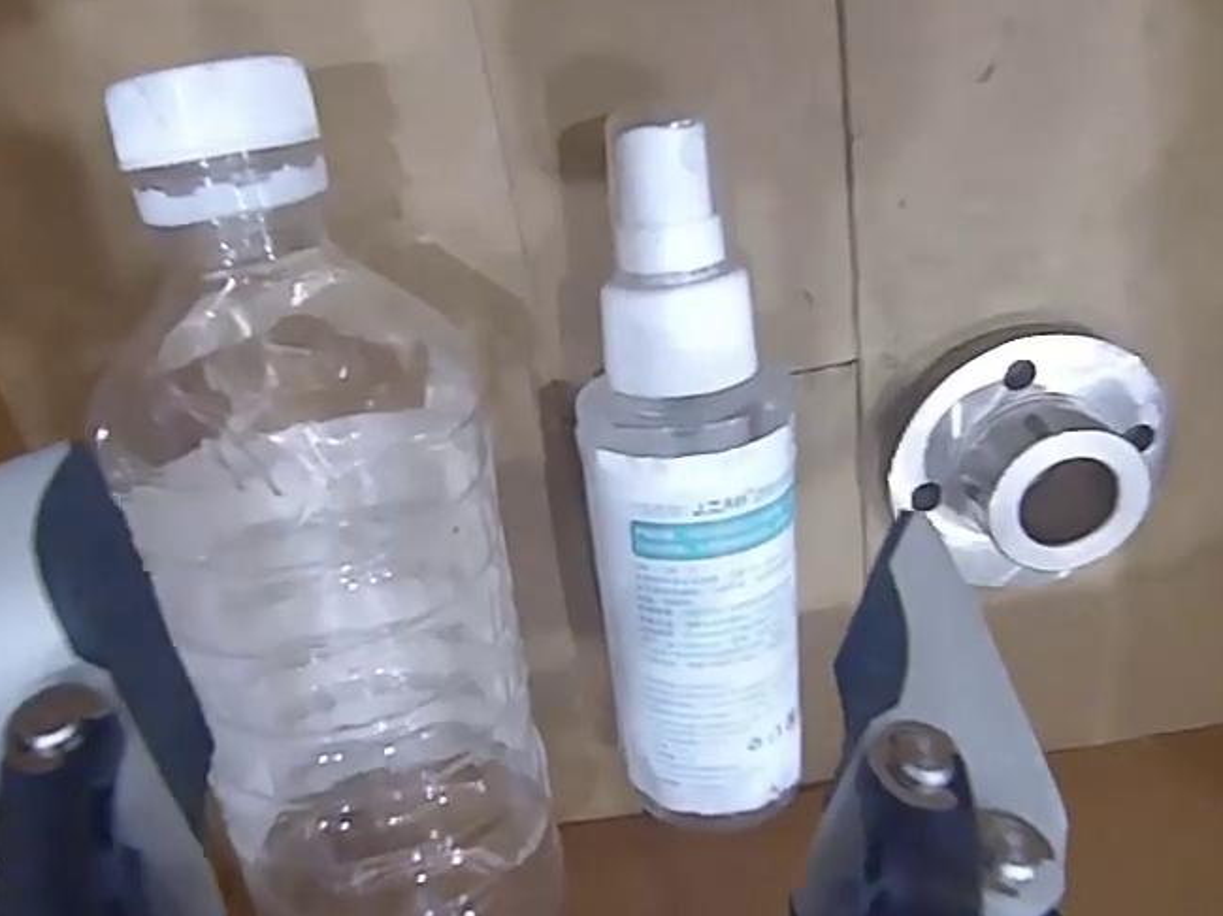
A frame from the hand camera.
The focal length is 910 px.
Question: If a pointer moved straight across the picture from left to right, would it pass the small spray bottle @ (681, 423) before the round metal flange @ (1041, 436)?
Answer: Yes

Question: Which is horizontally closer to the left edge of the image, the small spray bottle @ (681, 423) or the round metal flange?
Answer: The small spray bottle

